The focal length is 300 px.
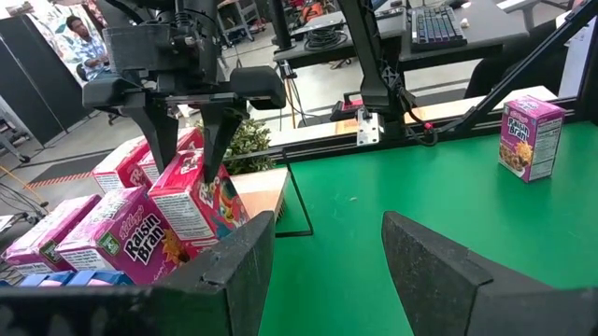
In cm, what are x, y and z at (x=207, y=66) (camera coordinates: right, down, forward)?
(-8.7, -9.7, 28.1)

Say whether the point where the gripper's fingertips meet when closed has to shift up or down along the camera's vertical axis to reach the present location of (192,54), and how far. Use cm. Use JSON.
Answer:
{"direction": "up", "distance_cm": 11.9}

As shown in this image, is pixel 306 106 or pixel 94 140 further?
pixel 94 140

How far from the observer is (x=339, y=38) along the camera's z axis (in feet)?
3.311

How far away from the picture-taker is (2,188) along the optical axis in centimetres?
314.4

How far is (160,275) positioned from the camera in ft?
0.896

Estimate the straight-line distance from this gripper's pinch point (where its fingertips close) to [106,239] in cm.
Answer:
20.4

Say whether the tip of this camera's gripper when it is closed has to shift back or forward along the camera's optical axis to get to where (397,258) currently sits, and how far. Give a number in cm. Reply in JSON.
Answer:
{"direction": "back", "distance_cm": 1.8}

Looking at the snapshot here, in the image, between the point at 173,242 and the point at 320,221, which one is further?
the point at 320,221

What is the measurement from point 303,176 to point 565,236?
45.5 cm

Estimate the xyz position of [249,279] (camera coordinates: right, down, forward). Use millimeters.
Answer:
(-13, 27, 74)

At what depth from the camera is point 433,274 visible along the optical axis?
73 mm

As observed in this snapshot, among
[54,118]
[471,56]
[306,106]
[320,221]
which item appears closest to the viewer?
[320,221]

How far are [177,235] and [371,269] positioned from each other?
0.281 metres

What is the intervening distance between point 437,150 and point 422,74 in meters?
2.607

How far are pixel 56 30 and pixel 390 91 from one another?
18.814 feet

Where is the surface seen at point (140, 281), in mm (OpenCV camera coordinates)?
(-136, 94, 253)

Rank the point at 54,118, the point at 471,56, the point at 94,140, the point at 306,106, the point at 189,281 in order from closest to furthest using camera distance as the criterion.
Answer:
the point at 189,281 → the point at 471,56 → the point at 306,106 → the point at 94,140 → the point at 54,118

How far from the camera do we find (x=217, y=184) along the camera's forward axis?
30.1cm

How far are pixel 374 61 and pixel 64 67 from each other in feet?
18.721

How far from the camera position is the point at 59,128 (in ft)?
14.841

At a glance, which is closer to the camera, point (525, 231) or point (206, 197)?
point (206, 197)

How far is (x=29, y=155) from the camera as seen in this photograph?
424.6 cm

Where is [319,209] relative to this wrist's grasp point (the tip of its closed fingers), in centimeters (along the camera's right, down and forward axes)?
(2.3, 5.6, 47.3)

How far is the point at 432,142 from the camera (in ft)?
2.118

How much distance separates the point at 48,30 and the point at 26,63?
60.8cm

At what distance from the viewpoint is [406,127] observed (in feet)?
2.211
